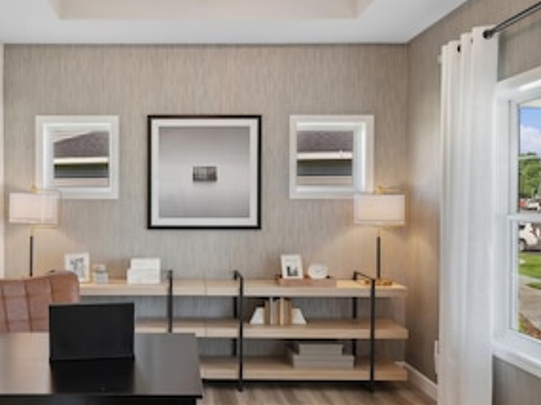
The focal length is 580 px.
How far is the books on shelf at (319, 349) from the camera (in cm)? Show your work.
Endpoints: (294, 348), (344, 348)
Real size ≈ 35.6 cm
Size in pixels = 344 − 294 = 50 px
Distance from the camera = focal length × real size / size in pixels = 580 × 35.6 / 50 = 413.0 cm
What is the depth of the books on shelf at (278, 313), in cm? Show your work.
Endpoints: (249, 321), (307, 321)
Real size ≈ 42.1 cm
Size in pixels = 307 − 249 = 58 px
Distance from the camera = focal length × real size / size in pixels = 580 × 42.1 / 58 = 421.0 cm
